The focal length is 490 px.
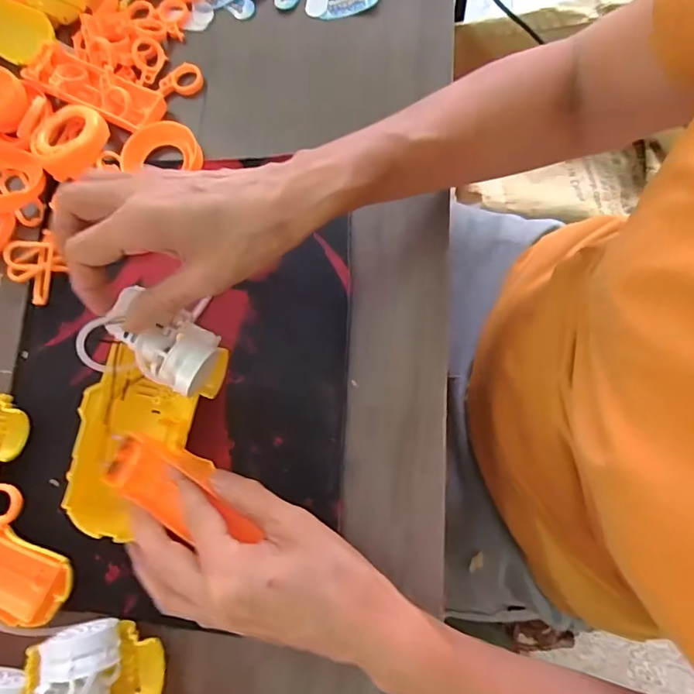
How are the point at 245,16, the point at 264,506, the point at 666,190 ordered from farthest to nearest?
the point at 245,16, the point at 264,506, the point at 666,190

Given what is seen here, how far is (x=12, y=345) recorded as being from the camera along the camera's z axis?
34.8cm

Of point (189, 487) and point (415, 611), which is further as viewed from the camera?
point (189, 487)

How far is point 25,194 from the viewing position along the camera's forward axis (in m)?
0.365

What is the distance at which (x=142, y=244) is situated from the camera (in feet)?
0.787

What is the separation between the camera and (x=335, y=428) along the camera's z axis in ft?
1.045

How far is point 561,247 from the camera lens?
41.7 cm

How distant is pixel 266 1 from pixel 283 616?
44.0cm

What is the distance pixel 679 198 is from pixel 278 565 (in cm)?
24.6

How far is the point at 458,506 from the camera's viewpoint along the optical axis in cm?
39.7

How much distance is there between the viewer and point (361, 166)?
0.254 m

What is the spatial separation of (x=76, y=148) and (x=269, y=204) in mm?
203

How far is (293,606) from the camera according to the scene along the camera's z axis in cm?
23.0

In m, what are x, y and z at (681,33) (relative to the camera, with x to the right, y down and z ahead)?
(0.145, -0.135, 0.213)

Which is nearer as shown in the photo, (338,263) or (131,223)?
(131,223)

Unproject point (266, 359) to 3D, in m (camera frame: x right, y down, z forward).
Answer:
(-0.054, 0.008, 0.331)

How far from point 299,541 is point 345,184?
182 mm

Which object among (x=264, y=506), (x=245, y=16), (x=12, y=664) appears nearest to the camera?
(x=264, y=506)

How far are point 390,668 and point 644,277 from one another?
0.217 m

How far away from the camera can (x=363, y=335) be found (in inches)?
13.09

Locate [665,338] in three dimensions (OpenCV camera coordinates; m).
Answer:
(0.136, -0.004, 0.210)

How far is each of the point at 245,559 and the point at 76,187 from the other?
0.205 metres

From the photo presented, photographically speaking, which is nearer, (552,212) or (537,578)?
(537,578)
